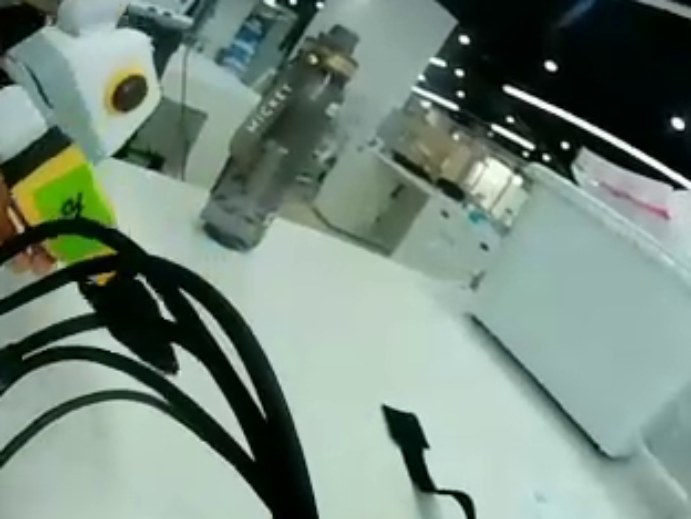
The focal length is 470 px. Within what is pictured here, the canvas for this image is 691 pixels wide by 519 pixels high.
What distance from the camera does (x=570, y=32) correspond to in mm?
3789

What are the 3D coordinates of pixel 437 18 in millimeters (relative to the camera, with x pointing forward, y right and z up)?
(4770, 1055, 2750)

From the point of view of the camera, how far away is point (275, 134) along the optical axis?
421 millimetres

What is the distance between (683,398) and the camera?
0.508 metres

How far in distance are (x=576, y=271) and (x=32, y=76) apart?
2.217ft

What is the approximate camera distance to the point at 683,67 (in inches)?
113.23

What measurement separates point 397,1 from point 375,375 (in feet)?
17.122

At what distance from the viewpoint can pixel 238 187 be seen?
0.452 meters

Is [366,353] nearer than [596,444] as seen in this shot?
Yes

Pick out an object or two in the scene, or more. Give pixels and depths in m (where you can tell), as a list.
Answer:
- clear bottle (262, 134)
- black Velcro strap (421, 455): 0.323 m

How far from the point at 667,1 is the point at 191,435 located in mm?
3340

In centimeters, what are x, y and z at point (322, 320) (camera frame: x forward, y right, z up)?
(44.5, -2.2, -5.8)

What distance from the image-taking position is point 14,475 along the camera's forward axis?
14.2 centimetres

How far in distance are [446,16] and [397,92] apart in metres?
1.100

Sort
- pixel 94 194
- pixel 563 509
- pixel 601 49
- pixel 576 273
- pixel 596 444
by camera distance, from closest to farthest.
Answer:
pixel 94 194 → pixel 563 509 → pixel 596 444 → pixel 576 273 → pixel 601 49

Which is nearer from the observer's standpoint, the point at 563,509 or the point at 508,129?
the point at 563,509

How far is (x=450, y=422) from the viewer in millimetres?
402

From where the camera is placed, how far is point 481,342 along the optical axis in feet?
2.243
